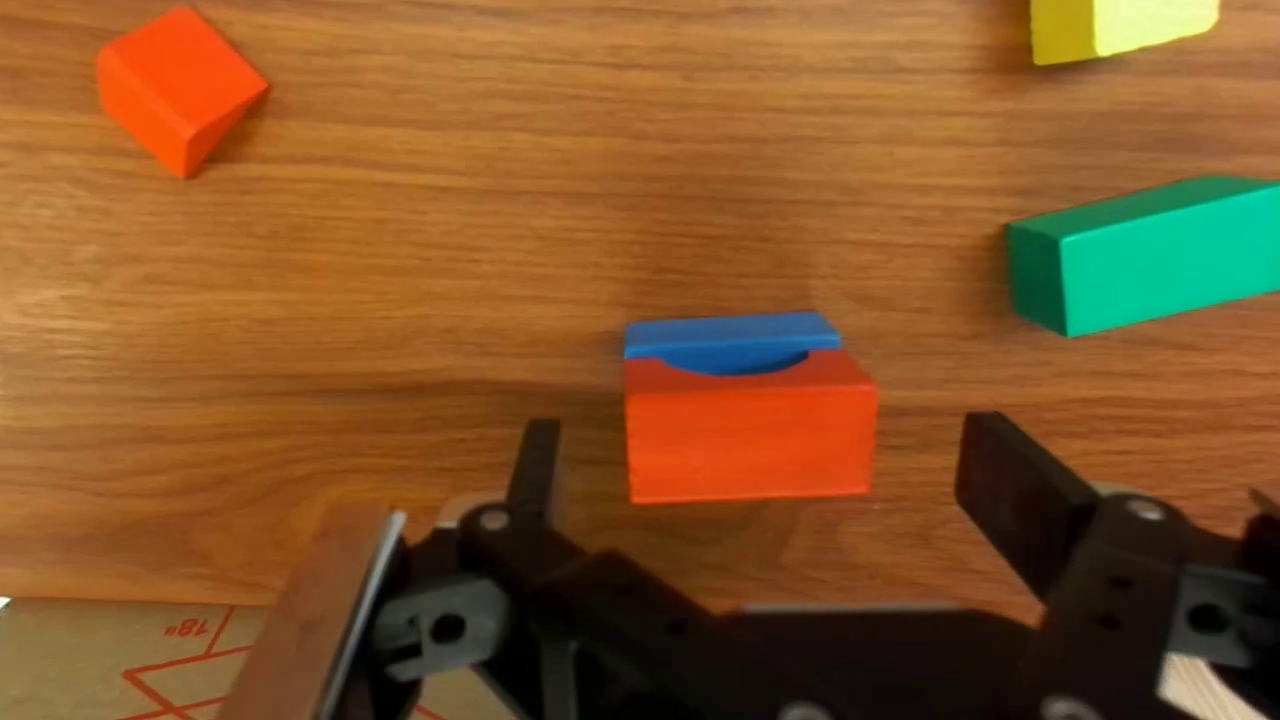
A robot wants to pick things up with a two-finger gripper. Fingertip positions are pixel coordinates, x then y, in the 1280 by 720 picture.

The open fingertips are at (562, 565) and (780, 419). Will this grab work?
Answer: No

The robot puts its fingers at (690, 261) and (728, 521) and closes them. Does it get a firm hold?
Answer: Yes

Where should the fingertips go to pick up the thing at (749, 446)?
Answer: [[578, 403], [888, 406]]

